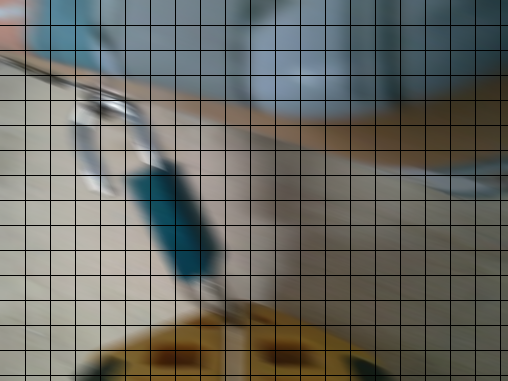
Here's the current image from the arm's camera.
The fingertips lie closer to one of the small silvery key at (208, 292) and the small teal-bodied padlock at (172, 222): the small silvery key.
